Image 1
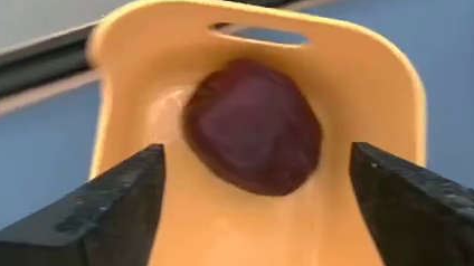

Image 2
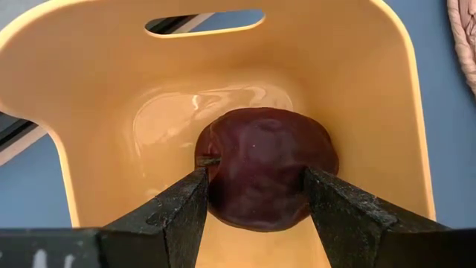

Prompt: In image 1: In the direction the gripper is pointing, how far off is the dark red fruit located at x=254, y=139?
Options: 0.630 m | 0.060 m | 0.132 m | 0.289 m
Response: 0.060 m

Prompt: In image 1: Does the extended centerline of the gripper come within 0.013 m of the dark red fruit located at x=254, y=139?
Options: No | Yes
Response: No

